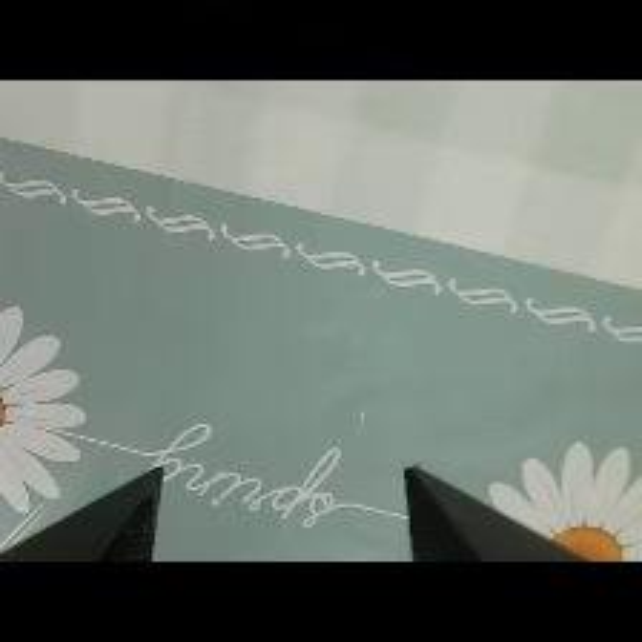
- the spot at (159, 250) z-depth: 315mm
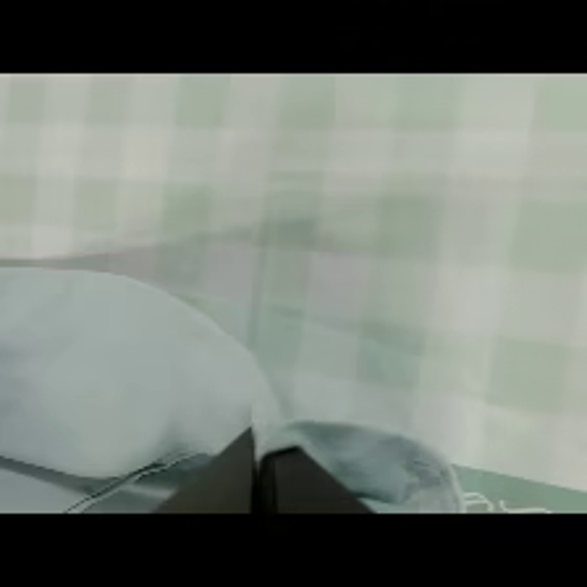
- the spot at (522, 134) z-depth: 349mm
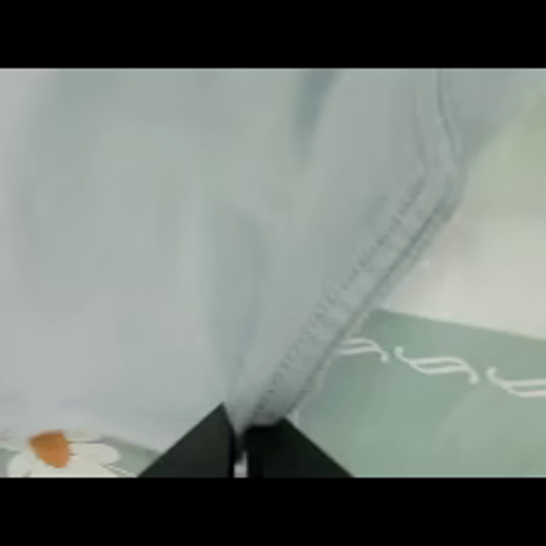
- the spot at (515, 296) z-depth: 207mm
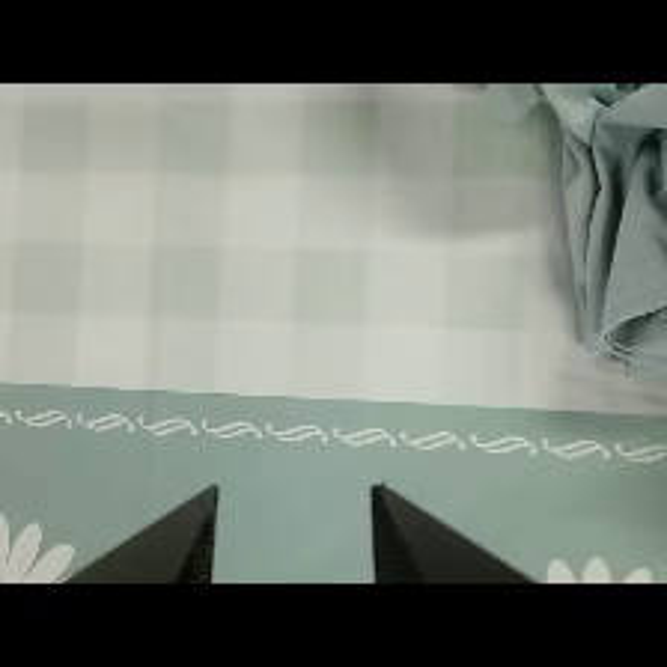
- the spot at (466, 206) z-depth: 358mm
